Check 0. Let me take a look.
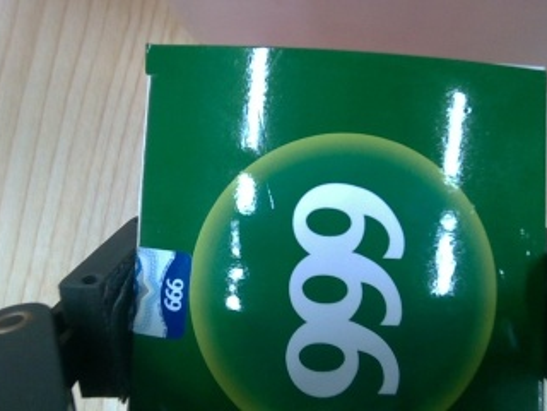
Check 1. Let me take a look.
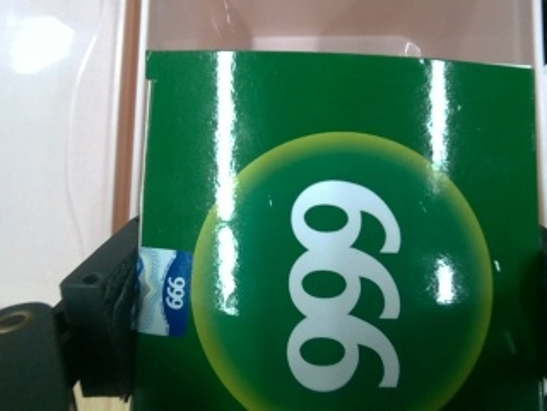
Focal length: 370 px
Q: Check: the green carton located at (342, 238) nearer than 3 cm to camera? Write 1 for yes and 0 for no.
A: 0
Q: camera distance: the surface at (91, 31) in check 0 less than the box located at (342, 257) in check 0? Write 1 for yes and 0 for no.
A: 0
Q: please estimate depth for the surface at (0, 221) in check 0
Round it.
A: 15 cm from the camera.
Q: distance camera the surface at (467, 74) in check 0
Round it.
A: Approximately 7 cm.
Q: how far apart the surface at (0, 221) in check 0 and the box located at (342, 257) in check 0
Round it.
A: About 14 cm, straight-line.
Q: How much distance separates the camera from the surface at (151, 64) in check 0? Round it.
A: 7 cm or so.
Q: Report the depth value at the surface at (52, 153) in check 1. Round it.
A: I'd say 18 cm.
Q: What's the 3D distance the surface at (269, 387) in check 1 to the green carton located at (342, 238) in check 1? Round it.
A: I get 3 cm.
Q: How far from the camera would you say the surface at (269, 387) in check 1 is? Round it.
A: About 7 cm from the camera.
